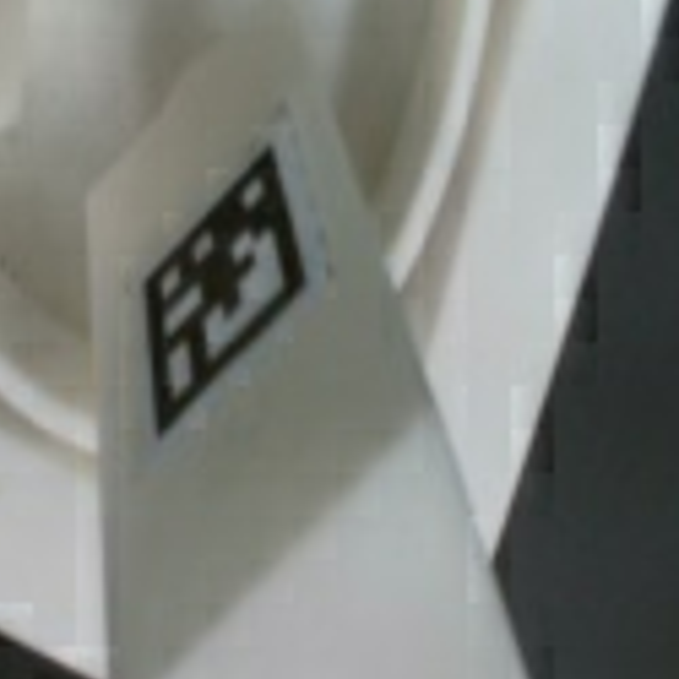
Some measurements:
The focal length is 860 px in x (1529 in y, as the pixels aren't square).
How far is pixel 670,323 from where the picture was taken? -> About 7.2 inches from the camera.
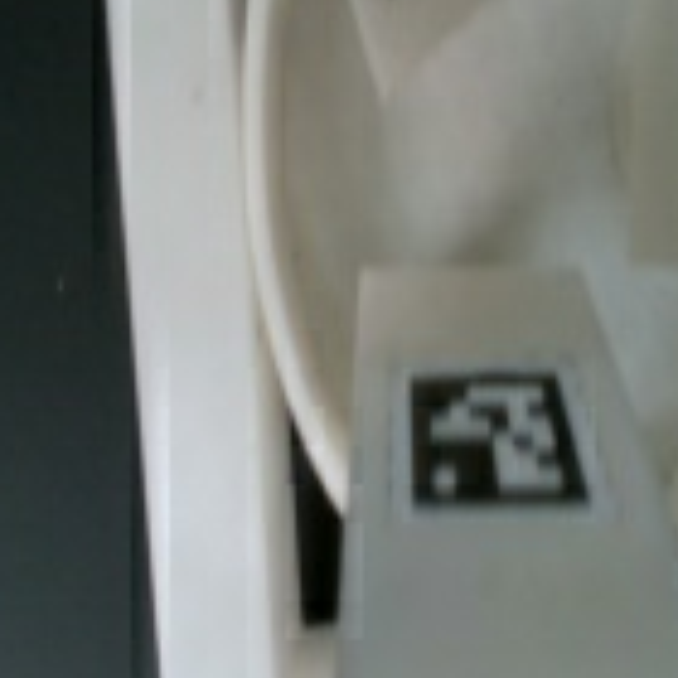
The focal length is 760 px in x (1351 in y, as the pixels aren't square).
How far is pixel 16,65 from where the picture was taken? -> About 6.6 inches from the camera.
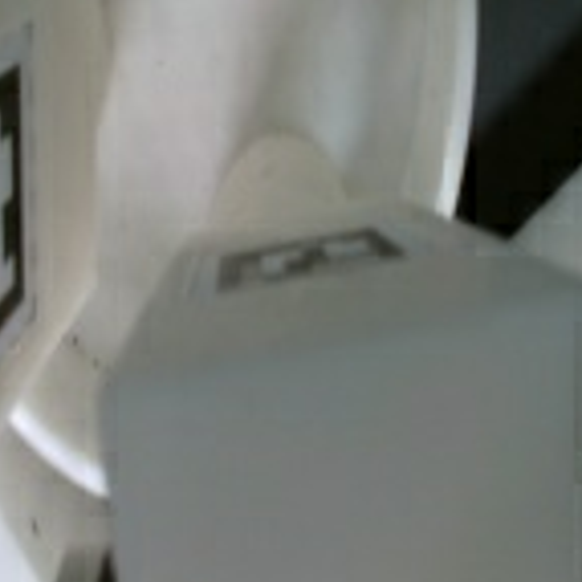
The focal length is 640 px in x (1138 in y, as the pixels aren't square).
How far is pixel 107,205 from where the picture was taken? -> About 5.2 inches from the camera.
